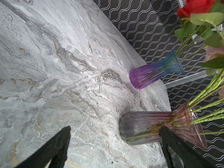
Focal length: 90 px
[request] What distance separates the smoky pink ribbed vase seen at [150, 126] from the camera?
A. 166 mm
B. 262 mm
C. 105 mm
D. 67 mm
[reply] B
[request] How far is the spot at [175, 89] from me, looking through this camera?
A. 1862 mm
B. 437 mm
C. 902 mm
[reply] C
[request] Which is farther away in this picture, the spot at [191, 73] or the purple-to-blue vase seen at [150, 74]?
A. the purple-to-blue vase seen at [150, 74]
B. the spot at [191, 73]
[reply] B
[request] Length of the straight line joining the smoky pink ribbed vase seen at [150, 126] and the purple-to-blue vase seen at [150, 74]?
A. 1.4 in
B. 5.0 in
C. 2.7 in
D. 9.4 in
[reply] D
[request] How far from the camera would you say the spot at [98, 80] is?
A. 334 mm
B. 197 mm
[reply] A
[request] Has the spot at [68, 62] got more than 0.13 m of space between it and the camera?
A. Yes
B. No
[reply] A
